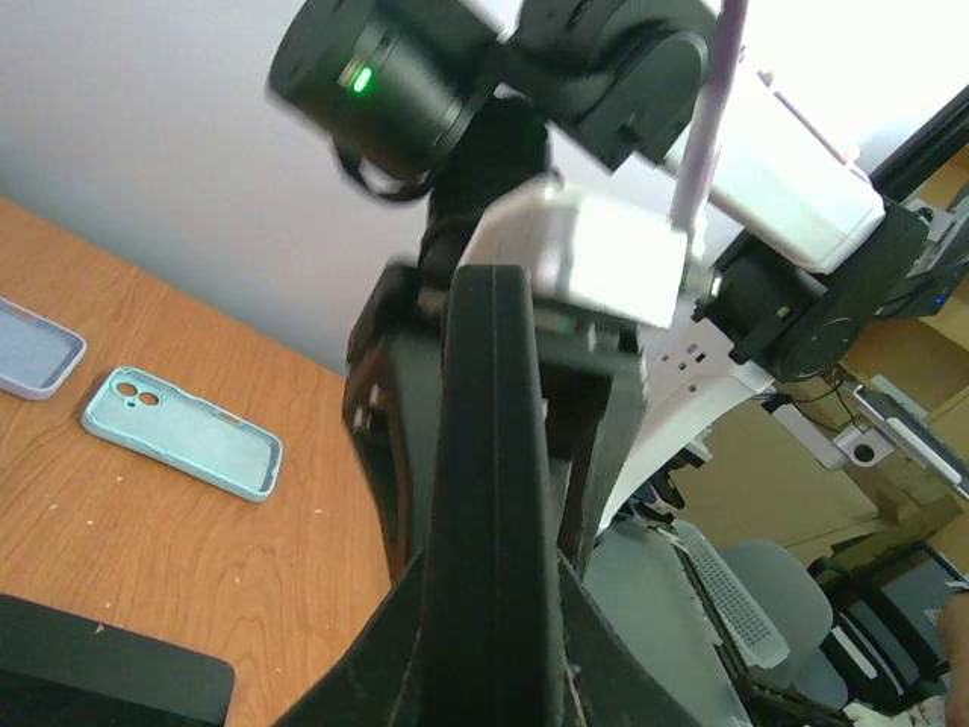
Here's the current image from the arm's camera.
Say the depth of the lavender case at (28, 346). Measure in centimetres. 44.3
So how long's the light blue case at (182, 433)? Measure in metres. 0.154
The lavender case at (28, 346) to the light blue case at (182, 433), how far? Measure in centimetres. 12.7
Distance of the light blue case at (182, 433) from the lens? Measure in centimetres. 48.2
